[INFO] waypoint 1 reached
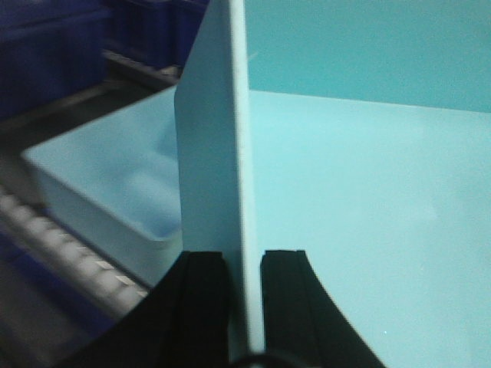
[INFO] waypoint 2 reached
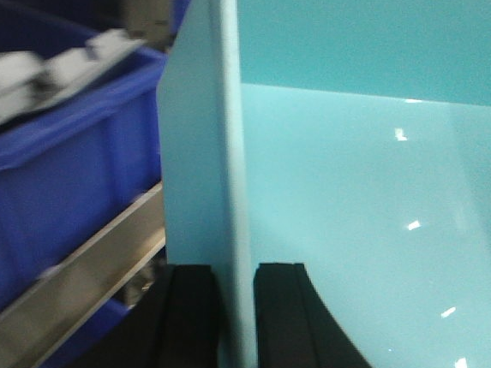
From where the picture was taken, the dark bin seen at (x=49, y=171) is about 382 mm away.
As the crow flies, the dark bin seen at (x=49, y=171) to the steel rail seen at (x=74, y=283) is 155 mm.
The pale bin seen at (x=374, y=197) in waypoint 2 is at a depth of 234 mm.
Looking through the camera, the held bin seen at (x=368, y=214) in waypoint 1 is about 230 mm away.
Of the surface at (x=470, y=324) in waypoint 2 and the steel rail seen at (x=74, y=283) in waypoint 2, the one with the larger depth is the steel rail seen at (x=74, y=283) in waypoint 2.
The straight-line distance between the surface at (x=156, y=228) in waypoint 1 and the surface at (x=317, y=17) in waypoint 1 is 362 mm.
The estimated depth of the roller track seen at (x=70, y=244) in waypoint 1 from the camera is 476 mm.
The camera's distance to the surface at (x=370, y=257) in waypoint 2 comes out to 224 mm.
